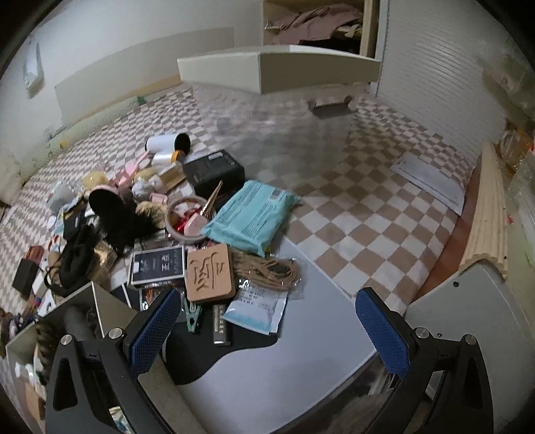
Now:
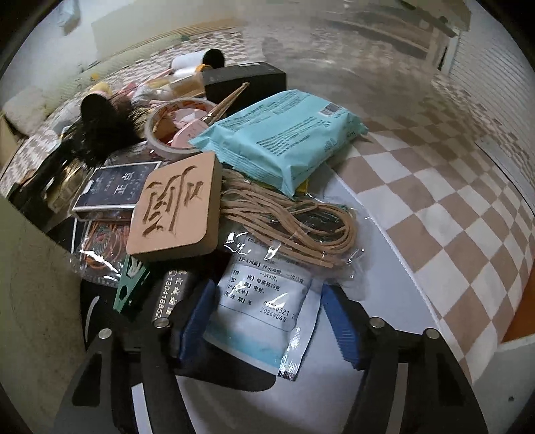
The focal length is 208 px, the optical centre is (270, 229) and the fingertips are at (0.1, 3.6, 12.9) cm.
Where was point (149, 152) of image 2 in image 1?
[167, 237]
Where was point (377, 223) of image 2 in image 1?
[308, 258]
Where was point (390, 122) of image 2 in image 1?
[318, 181]
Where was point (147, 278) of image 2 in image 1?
[201, 311]
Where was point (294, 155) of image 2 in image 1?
[261, 235]
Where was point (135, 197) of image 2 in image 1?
[179, 270]
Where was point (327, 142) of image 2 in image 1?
[276, 222]
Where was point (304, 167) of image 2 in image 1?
[267, 240]
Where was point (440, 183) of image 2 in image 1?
[350, 221]
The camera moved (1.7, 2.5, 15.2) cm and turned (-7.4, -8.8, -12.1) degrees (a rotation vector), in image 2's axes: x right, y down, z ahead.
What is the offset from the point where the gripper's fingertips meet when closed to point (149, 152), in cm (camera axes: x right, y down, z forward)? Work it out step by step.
In image 1: (167, 237)
Lens distortion: too large to triangulate
Depth by eye ≈ 18.4 cm
Right of the camera ≈ -12.9 cm
Down from the camera ≈ -8.2 cm
From the fingertips = (right, down, depth) − fingertips = (-12.9, -8.2, 18.4) − (0.1, 3.6, 12.9) = (-13.0, -11.8, 5.5) cm
If I closed now, would that point be between the fingertips? no
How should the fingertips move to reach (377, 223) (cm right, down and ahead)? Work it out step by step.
In image 1: (308, 258)
Lens distortion: too large to triangulate
Depth by eye ≈ 13.7 cm
Right of the camera ≈ 7.8 cm
Down from the camera ≈ -0.4 cm
From the fingertips = (right, down, depth) − fingertips = (7.8, -0.4, 13.7) − (0.1, 3.6, 12.9) = (7.7, -4.0, 0.8) cm
If I closed now, would that point be between the fingertips? no
